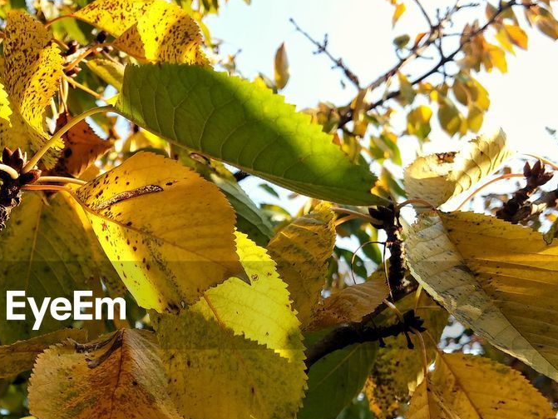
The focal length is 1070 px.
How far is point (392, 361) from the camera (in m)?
0.60
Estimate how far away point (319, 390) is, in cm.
62.6
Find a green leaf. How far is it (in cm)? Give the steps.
Pixel: (242, 130)
Endpoints: (125, 77), (377, 198)
Size in pixels = sqrt((377 - 125)**2 + (198 - 77)**2) = 280 px
True size ~ 10.1 cm
Depth = focal length * true size / size in pixels = 1070 * 10.1 / 280 = 38.6 cm
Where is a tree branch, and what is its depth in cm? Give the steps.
Pixel: (362, 335)
Endpoints: (304, 353), (421, 316)
Size in pixels = sqrt((421 - 304)**2 + (353 - 316)**2) = 123 px
True size ~ 5.9 cm
Depth = focal length * true size / size in pixels = 1070 * 5.9 / 123 = 51.3 cm
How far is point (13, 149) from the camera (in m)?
0.47
